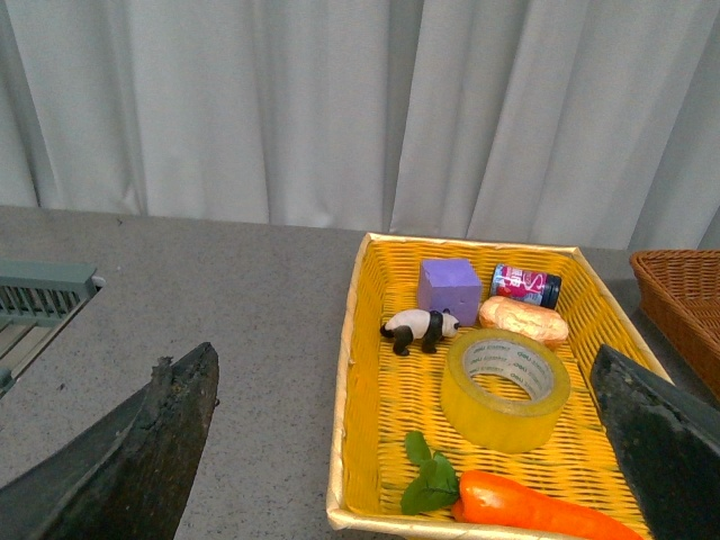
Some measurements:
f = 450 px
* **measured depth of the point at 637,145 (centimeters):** 63.5
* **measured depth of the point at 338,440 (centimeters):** 31.6
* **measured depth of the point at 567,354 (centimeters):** 50.3
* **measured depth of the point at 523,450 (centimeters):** 39.0
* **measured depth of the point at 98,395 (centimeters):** 43.3
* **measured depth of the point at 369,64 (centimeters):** 59.1
